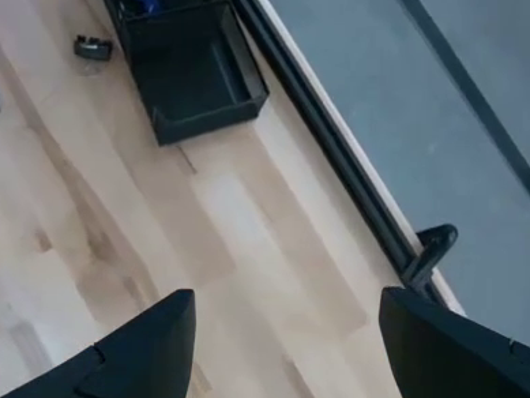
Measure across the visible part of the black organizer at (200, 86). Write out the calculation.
Physical size ≈ 11.3 cm
Edges: (133, 74), (241, 32)
Apparent size = √((241 - 133)² + (74 - 32)²) = 116 px
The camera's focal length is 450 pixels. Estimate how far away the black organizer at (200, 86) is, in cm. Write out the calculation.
Distance = focal length · physical size / apparent size = 450 · 11.3 / 116 = 43.8 cm
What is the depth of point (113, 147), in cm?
41.1
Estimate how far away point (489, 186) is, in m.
1.51
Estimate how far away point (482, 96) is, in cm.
157.9
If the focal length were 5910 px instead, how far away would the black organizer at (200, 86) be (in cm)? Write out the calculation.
Distance = focal length · physical size / apparent size = 5910 · 11.3 / 116 = 575.7 cm
